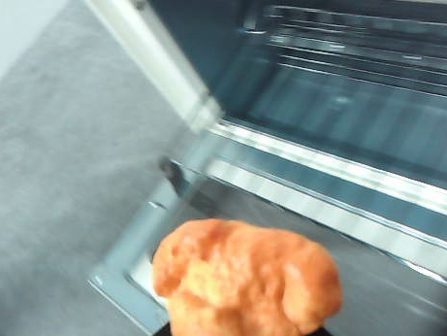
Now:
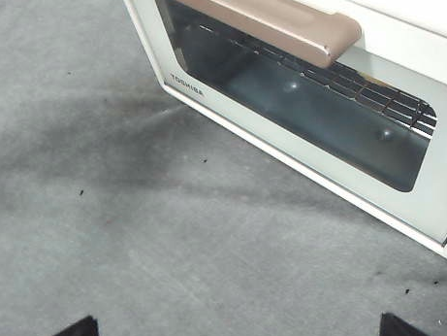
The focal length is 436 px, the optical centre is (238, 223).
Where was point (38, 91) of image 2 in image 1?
[89, 169]
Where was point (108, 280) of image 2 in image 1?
out of view
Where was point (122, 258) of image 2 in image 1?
hidden
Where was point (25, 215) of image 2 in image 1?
[88, 299]
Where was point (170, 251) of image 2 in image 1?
hidden
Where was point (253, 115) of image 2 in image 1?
[298, 147]
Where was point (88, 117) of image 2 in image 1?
[137, 185]
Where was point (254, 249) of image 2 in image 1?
hidden
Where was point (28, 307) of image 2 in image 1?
out of view
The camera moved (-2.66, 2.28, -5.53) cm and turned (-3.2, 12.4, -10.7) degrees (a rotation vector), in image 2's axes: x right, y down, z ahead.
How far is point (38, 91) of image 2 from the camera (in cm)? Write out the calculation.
In image 1: (89, 169)
Lens distortion: small
With the camera's turn undone = (89, 169) rotated by (3.2, -12.4, 10.7) degrees = (-11, 98)
Parallax in x = -11 - 38 = -49 px
Pixels from centre = -11 - 238 = -249 px
Depth = (focal length · move right - pixels from centre · move ahead) / parallax = (436 · (-2.66) - (-249) · (-5.53)) / (-49) = (-1159.76 - 1376.97) / (-49) = -2536.73 / (-49) = 51.8 cm
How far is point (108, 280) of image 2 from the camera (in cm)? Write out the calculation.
In image 1: out of view, so can't triangulate
Estimated depth ≈ 38.2 cm
